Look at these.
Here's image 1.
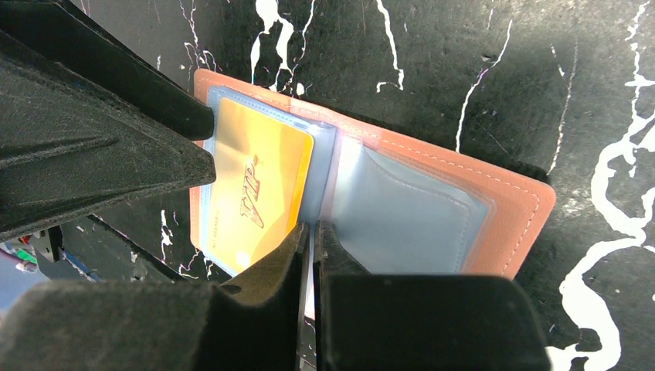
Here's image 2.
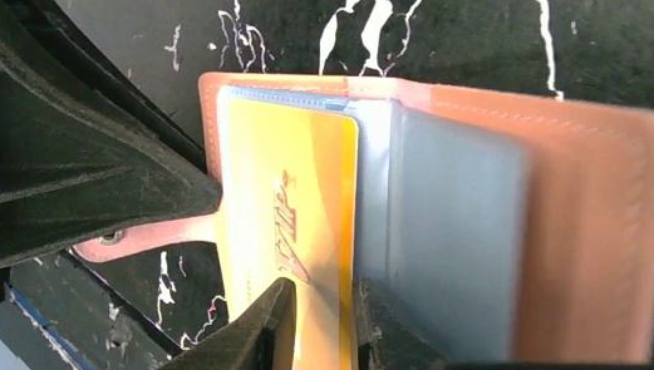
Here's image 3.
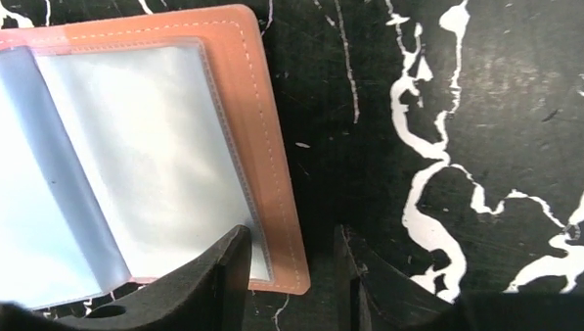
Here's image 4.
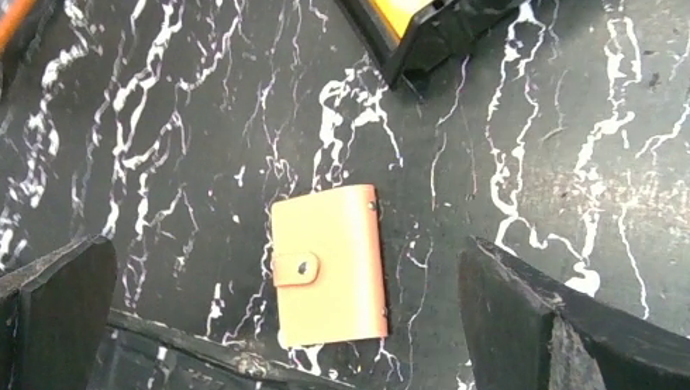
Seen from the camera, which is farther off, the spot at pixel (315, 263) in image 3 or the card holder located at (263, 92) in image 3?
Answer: The spot at pixel (315, 263) in image 3
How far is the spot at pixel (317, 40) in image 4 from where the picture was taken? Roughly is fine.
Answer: 484 mm
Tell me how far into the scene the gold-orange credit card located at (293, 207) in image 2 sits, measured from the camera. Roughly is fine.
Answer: 161 mm
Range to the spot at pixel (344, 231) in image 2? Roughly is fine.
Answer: 151 mm
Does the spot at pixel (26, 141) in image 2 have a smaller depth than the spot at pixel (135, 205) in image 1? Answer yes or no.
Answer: Yes
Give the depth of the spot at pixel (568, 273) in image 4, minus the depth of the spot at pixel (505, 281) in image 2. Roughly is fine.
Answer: 257 mm
